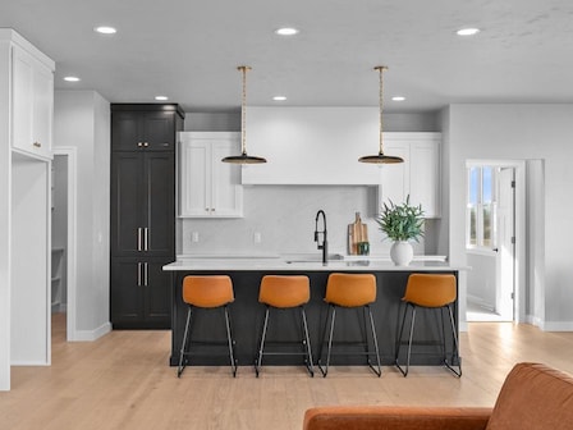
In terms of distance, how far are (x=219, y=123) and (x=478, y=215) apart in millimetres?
4271

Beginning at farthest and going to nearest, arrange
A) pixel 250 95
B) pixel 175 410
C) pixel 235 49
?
pixel 250 95 → pixel 235 49 → pixel 175 410

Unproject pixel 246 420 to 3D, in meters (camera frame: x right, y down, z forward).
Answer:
(-0.26, 1.32, 4.08)

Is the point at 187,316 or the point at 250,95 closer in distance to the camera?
the point at 187,316

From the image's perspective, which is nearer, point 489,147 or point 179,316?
point 179,316

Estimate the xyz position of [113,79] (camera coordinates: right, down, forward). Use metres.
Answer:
(-1.77, -1.38, 6.52)

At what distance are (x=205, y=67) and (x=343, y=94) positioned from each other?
1.87m

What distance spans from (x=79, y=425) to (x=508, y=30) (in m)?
4.17

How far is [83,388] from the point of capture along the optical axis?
491cm

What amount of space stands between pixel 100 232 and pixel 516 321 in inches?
213

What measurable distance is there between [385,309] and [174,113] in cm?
373

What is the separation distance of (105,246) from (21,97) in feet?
8.92

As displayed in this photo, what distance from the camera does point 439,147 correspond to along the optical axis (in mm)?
8230

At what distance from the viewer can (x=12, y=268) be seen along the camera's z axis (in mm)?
5656

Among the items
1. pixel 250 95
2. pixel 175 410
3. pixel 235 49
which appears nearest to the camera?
pixel 175 410

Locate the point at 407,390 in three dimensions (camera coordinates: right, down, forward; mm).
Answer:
(923, 1344, 4880)

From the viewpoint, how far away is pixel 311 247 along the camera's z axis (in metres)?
8.40

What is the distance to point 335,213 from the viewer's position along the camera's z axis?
8.44m

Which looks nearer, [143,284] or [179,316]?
[179,316]

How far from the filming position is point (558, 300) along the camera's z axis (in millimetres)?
7848

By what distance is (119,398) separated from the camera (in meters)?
4.61

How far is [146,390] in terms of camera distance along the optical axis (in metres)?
4.84

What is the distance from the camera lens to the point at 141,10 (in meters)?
4.45
